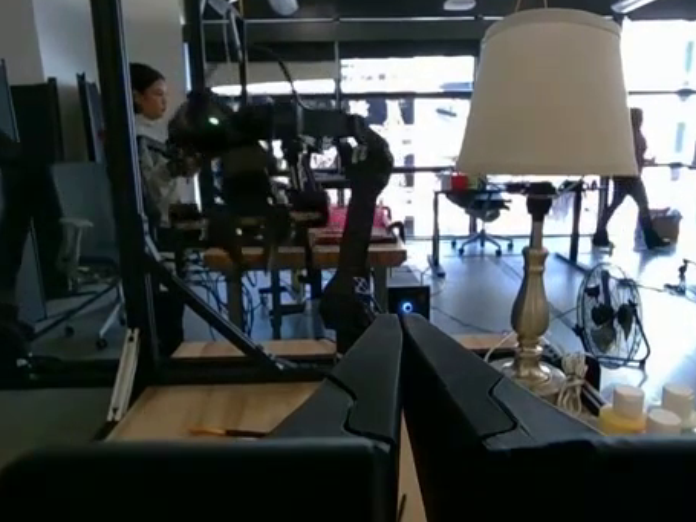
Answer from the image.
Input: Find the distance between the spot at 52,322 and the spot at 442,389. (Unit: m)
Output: about 3.97 meters
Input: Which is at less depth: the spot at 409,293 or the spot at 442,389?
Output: the spot at 442,389
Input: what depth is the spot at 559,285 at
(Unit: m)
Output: about 3.79 meters
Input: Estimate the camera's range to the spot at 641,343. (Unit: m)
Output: about 2.90 meters
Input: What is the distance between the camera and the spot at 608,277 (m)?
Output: about 2.95 meters
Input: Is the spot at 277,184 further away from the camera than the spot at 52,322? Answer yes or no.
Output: no
